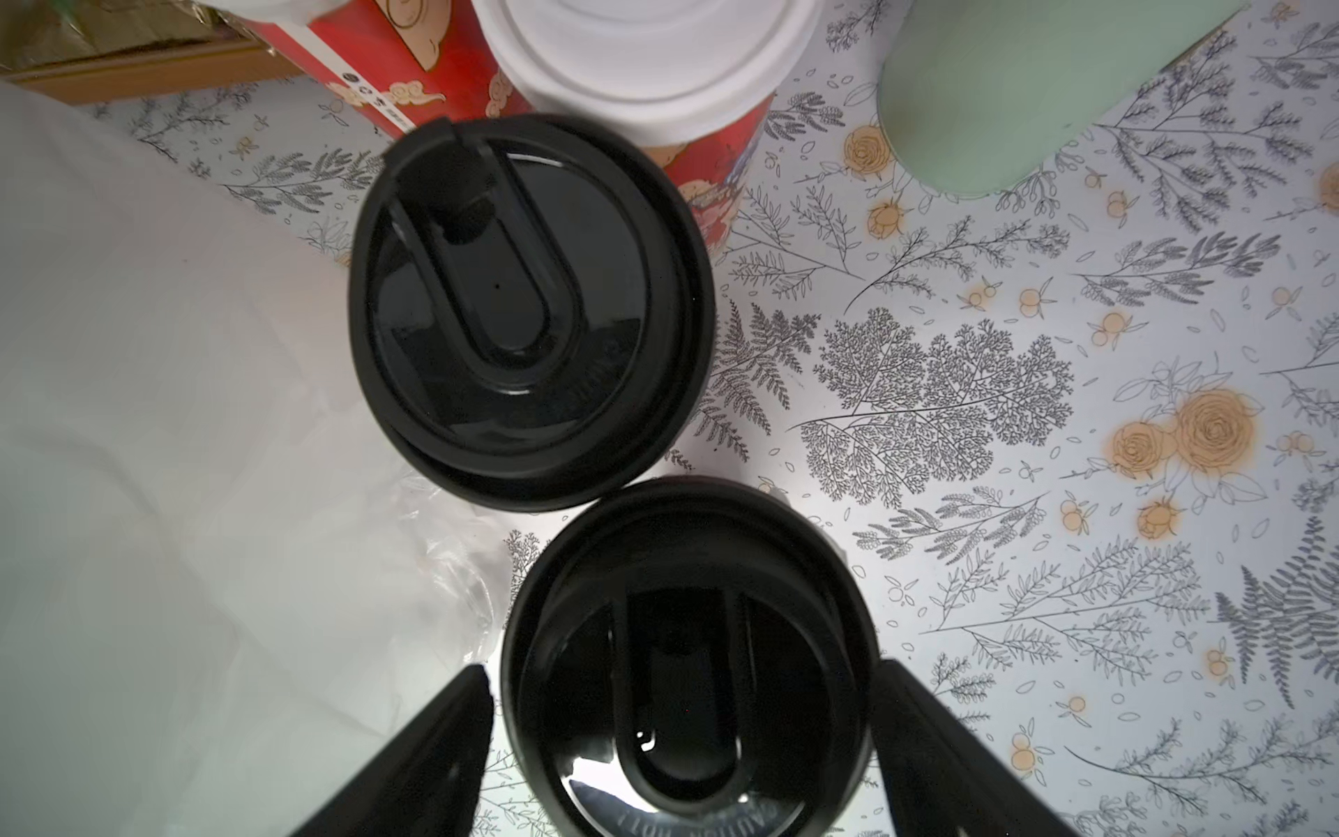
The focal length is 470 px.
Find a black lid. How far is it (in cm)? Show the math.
Pixel: (532, 303)
Edge pixels: (350, 313), (713, 313)
Span in pixels = 713 − 350 = 363 px
Physical span ≈ 8.1 cm
Depth = focal length × physical span / span in pixels = 470 × 8.1 / 363 = 10.5 cm
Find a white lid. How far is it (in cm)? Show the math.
Pixel: (662, 68)
Edge pixels: (505, 73), (787, 73)
Span in pixels = 787 − 505 = 282 px
Physical span ≈ 6.8 cm
Depth = focal length × physical span / span in pixels = 470 × 6.8 / 282 = 11.3 cm
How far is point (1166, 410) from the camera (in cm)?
26.5
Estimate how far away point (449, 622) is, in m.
0.29
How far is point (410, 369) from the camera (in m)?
0.10
